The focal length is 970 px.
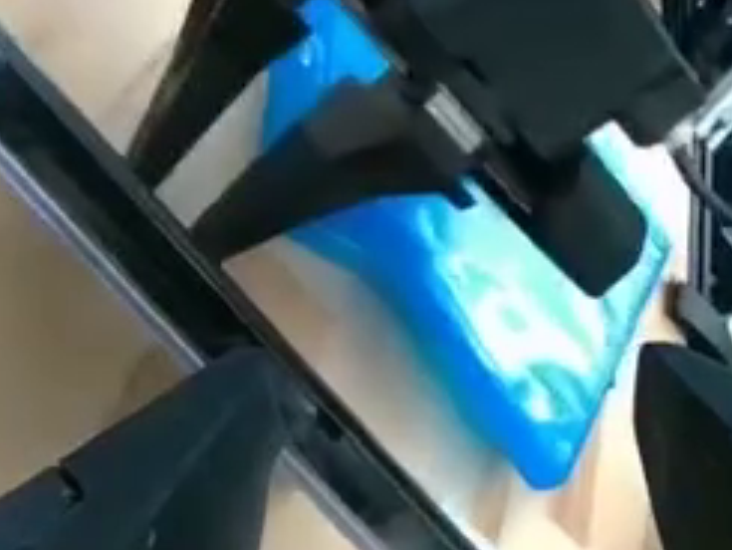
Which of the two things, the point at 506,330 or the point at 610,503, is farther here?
the point at 610,503

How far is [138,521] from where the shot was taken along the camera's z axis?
2.64 inches

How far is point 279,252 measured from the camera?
0.29m

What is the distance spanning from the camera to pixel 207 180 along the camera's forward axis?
0.900ft

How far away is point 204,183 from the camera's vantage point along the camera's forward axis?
27.3 centimetres

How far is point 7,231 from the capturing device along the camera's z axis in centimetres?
22.8

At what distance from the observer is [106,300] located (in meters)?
0.24

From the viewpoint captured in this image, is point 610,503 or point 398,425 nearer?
point 398,425

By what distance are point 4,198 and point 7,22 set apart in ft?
0.17

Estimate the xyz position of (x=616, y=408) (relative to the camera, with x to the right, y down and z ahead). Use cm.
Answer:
(10.5, 5.6, 40.9)

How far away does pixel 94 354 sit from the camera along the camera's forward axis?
234mm

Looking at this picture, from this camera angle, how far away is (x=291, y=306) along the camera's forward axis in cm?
28.9

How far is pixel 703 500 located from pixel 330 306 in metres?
0.22

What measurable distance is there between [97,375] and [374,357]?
101 millimetres

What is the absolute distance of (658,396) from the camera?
99 millimetres

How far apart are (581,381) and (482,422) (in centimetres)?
3.7

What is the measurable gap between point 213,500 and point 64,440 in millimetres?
149

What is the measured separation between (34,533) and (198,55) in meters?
0.17

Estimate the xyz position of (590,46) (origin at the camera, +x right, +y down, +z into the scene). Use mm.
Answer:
(37, -38, 159)

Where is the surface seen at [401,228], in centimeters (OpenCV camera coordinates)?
(1.1, -1.4, 28.7)
